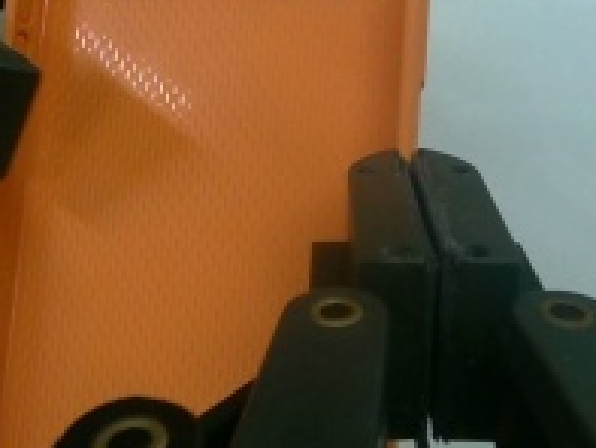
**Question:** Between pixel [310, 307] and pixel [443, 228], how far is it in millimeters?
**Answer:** Around 22 mm.

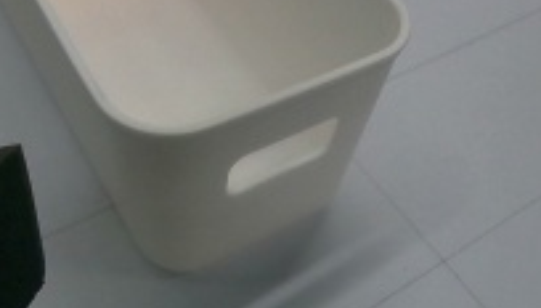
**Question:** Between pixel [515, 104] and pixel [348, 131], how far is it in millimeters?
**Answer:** Around 141 mm.

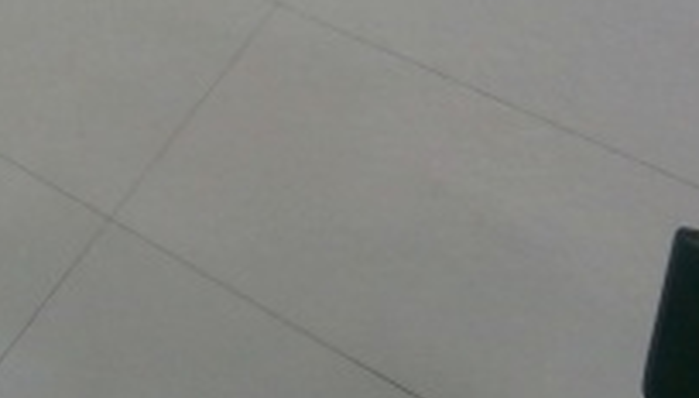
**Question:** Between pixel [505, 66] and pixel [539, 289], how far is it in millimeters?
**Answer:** Around 73 mm.

